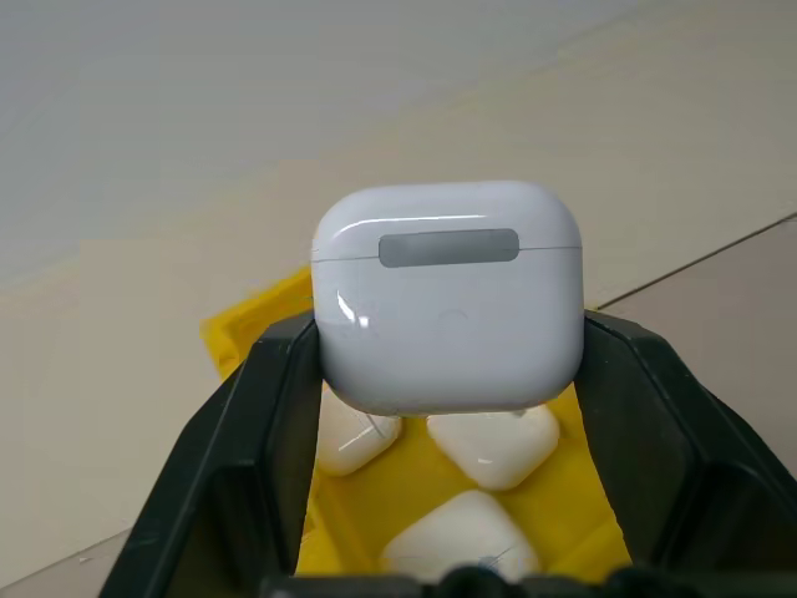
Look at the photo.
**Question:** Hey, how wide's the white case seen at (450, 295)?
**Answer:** Roughly 4.9 centimetres

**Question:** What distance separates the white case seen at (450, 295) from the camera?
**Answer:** Roughly 8.8 centimetres

